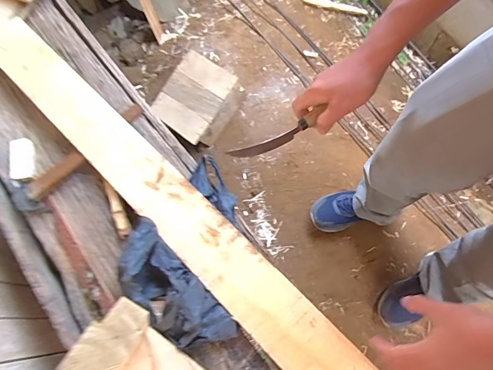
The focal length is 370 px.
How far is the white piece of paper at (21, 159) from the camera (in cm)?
70.6
